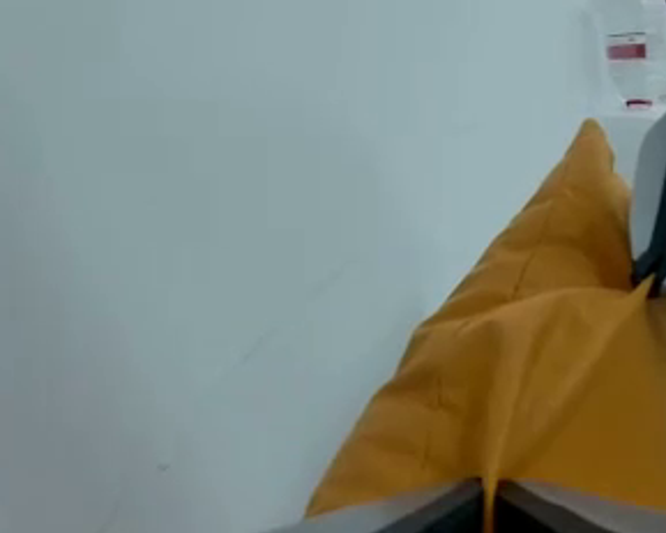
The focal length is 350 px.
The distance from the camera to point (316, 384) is 48.6 cm.
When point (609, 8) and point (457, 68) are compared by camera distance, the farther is point (609, 8).
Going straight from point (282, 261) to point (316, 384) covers 17.3 cm.
